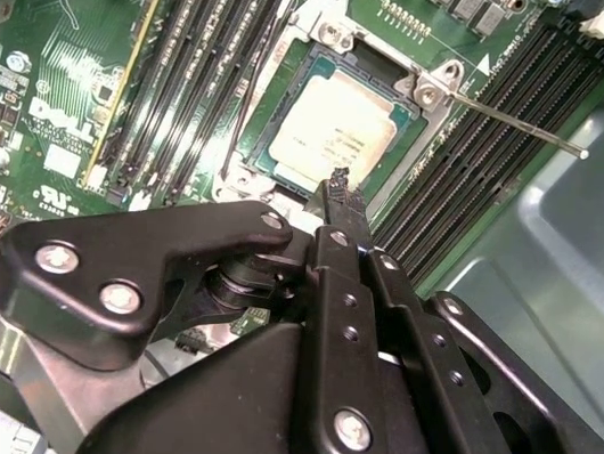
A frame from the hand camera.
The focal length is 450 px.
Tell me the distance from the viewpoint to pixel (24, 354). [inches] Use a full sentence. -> The z-distance from the camera to pixel (24, 354) is 2.7in.
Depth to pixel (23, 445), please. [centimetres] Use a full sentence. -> The distance between the lens and pixel (23, 445) is 22.7cm.
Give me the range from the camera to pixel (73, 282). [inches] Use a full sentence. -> The camera is separated from pixel (73, 282) by 2.7in.
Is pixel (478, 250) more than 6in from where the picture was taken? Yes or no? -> yes
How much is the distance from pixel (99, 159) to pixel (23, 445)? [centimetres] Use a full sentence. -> Taking depth into account, pixel (99, 159) and pixel (23, 445) are 16.3cm apart.
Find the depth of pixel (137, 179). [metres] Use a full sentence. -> The range from the camera to pixel (137, 179) is 0.191m.
